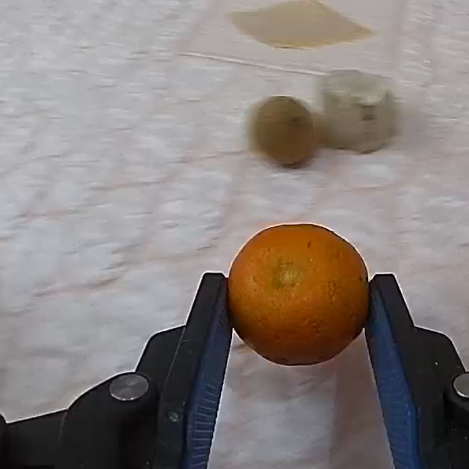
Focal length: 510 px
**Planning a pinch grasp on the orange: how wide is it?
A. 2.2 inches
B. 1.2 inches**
B

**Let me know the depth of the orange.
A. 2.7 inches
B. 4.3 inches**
B

